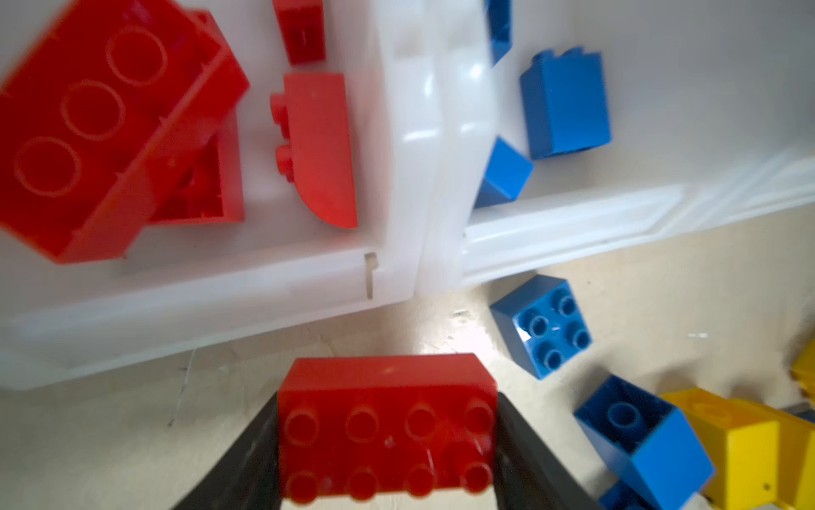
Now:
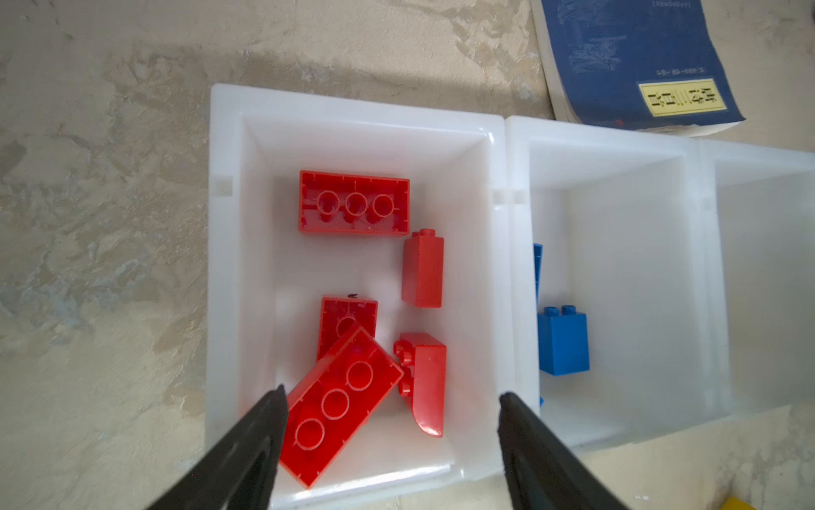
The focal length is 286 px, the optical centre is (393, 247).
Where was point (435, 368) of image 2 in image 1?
[327, 113]
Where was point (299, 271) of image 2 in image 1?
hidden
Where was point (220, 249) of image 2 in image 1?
out of view
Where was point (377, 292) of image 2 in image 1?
[248, 53]
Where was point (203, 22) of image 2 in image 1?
out of view
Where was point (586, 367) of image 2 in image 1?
[606, 139]
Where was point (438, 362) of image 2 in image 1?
[331, 104]
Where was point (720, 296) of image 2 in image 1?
out of view
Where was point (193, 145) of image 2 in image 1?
out of view
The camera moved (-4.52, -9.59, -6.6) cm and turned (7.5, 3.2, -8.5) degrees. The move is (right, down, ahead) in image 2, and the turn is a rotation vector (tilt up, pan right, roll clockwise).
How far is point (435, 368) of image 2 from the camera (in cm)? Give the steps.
Same point in image 1: (327, 113)
Lens distortion: small, but non-square pixels can throw off triangulation
Depth ≈ 16.2 cm
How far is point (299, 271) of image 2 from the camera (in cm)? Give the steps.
Same point in image 1: hidden, so can't triangulate
Depth ≈ 18.0 cm
